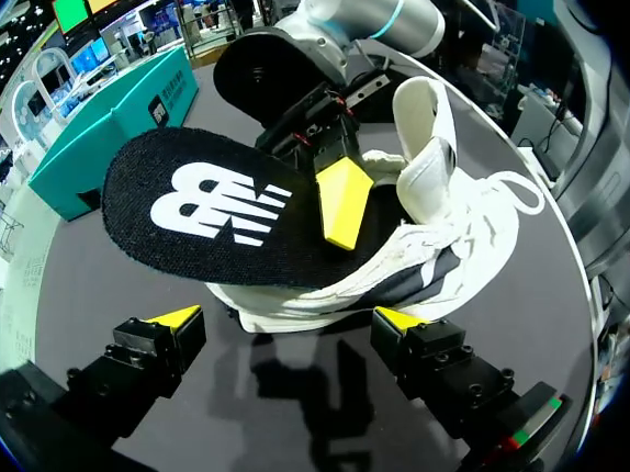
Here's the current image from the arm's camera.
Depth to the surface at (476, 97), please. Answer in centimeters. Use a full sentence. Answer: The depth of the surface at (476, 97) is 155.8 cm.
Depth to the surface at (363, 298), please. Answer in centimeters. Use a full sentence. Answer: The depth of the surface at (363, 298) is 12.6 cm.
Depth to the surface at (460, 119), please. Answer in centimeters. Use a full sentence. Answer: The depth of the surface at (460, 119) is 33.2 cm.
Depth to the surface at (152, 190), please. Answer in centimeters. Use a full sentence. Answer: The depth of the surface at (152, 190) is 5.7 cm.
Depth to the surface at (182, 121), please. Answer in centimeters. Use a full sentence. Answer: The depth of the surface at (182, 121) is 37.3 cm.
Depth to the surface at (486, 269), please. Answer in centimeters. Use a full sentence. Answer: The depth of the surface at (486, 269) is 15.0 cm.
